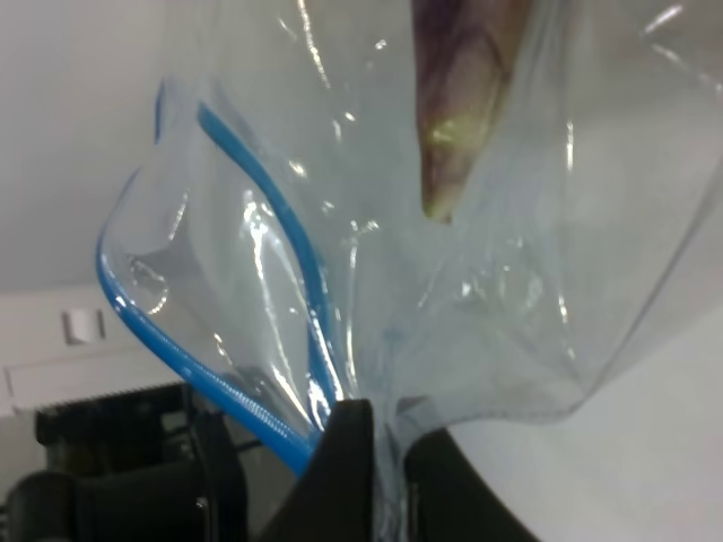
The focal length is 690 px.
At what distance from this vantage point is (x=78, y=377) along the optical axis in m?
1.275

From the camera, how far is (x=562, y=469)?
0.232 m

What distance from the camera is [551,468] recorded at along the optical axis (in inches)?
9.28
